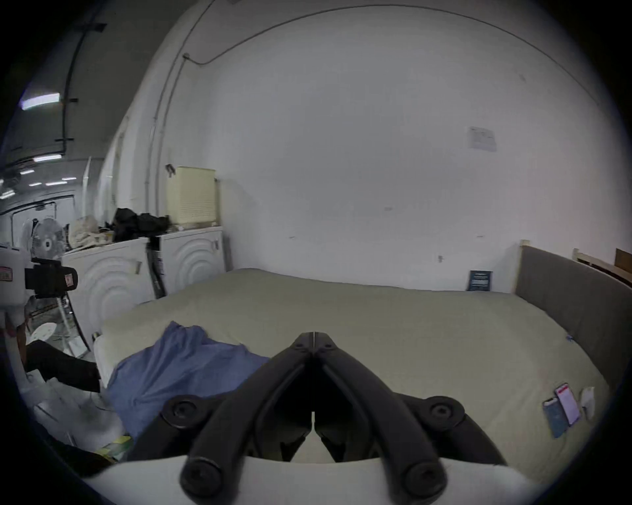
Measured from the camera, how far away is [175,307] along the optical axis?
71.0 centimetres

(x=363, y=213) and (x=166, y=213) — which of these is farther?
(x=166, y=213)

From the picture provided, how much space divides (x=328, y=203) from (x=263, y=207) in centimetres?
51.5

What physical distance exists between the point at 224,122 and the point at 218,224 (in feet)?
3.240

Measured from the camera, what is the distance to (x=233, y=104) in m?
1.275

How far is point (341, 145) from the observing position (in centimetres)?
106.5

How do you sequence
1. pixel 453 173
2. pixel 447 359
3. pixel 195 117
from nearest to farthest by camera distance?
pixel 447 359, pixel 453 173, pixel 195 117

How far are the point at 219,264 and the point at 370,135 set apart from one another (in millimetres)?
1438

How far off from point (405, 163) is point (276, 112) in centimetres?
102.5

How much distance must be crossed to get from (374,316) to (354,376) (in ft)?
2.392

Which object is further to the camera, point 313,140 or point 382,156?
point 313,140

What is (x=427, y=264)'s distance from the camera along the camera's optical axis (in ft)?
3.312

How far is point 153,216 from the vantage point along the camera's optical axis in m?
0.920

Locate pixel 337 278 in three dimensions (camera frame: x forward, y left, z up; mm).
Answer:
(1228, -145, -169)

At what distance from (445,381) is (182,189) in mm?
1753

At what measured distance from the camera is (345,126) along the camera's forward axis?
1.029 meters

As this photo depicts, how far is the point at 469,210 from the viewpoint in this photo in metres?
0.859

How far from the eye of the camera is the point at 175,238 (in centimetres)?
98.5

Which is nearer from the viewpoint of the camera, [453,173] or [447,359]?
[447,359]

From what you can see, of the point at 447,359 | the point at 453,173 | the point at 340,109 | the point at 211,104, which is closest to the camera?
the point at 447,359

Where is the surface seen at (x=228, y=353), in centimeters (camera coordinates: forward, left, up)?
(47.7, 26.5, -30.8)

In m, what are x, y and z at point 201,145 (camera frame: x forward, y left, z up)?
(1.501, 1.195, 1.117)

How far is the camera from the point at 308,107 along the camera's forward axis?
107.7 cm
